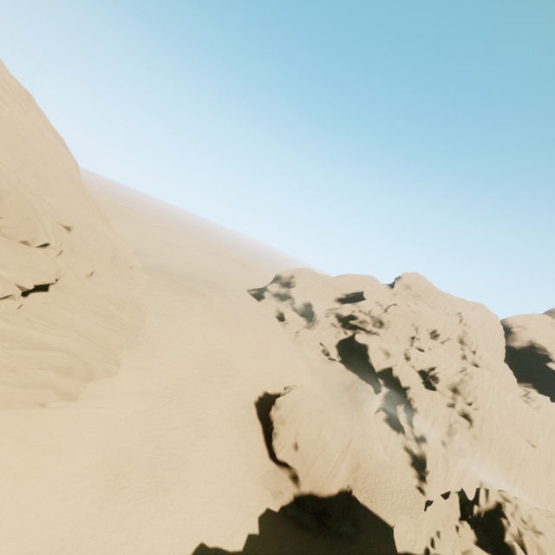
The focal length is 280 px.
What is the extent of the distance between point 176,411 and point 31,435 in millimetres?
8974

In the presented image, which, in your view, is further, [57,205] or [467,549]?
[57,205]

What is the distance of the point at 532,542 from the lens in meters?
13.7

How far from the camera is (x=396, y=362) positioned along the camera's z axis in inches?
1982

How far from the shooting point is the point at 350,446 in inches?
1043

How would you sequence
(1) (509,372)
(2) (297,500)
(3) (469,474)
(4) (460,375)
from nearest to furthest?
(2) (297,500) < (3) (469,474) < (4) (460,375) < (1) (509,372)

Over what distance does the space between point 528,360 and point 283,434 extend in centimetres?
7567

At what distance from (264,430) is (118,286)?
64.0 feet

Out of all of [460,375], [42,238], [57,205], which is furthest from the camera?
[460,375]

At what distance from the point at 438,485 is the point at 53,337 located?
125 ft

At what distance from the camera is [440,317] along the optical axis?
61.7 m

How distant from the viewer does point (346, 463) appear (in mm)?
24188

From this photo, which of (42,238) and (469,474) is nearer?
(42,238)

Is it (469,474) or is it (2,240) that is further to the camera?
(469,474)

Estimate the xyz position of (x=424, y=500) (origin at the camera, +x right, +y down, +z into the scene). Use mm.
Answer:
(15253, 23172, 28797)

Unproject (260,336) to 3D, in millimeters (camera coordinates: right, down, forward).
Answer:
(-2716, 9400, 44562)

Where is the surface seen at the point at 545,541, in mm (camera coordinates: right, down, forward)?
(13196, 13025, 13688)

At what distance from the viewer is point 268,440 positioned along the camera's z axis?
25.1m

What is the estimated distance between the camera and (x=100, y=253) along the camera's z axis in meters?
24.8

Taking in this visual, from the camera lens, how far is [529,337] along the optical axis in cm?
6831

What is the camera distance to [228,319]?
41062 millimetres

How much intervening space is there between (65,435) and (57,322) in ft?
23.0

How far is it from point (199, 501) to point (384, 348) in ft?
145
